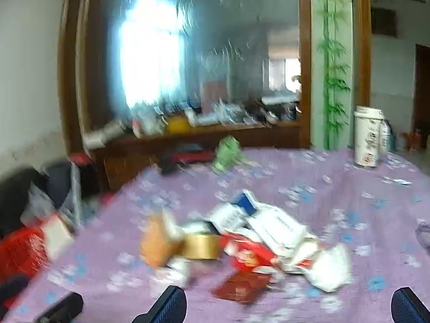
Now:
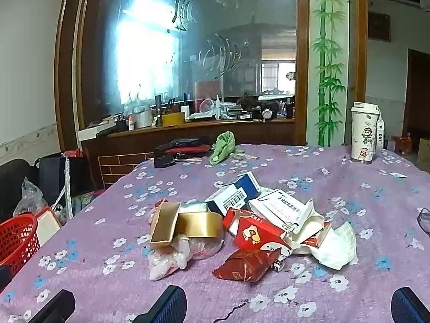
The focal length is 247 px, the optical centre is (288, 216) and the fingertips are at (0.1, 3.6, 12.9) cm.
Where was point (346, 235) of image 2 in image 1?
[339, 256]
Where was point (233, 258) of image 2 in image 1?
[228, 280]
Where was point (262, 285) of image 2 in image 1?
[256, 305]
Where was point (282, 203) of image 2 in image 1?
[277, 222]
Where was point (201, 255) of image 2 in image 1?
[199, 273]
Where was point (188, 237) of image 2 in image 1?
[186, 259]
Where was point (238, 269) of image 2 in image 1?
[232, 291]
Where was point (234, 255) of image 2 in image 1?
[229, 276]
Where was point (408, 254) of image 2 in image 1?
[402, 272]
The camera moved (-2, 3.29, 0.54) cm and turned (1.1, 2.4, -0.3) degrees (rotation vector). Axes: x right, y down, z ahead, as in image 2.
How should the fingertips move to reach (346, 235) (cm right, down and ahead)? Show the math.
Match in image 1: (339, 256)
Lens distortion: small
With the camera's turn undone = (339, 256) rotated by (-1.1, -2.4, 0.3) degrees = (328, 261)
Disparity in y = 261 - 235 = 26 px
Pixels from centre = 261 - 216 = 45 px
Depth = (focal length * move down - pixels from centre * move ahead) / disparity = (247 * 3.29 - 45 * 0.54) / 26 = (812.63 - 24.3) / 26 = 788.33 / 26 = 30.3 cm
Right of the camera = (x - centre x) * depth / focal length = (346 - 288) * 30.3 / 247 = 7.1 cm
Down from the camera = (y - centre y) * depth / focal length = (235 - 216) * 30.3 / 247 = 2.3 cm
Offset = (right, down, depth) - fingertips = (7.1, 2.3, 30.3) - (0.1, 3.6, 12.9) = (7.0, -1.3, 17.4) cm
Is that point where the fingertips would close? no
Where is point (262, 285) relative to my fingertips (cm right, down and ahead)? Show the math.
Match in image 1: (256, 305)
Lens distortion: too large to triangulate
Estimated depth ~ 26.9 cm
Right of the camera ~ -2.9 cm
Down from the camera ~ 7.7 cm
Offset = (right, down, depth) - fingertips = (-2.9, 7.7, 26.9) - (0.1, 3.6, 12.9) = (-3.0, 4.1, 14.0) cm
Is that point where the fingertips would close? no
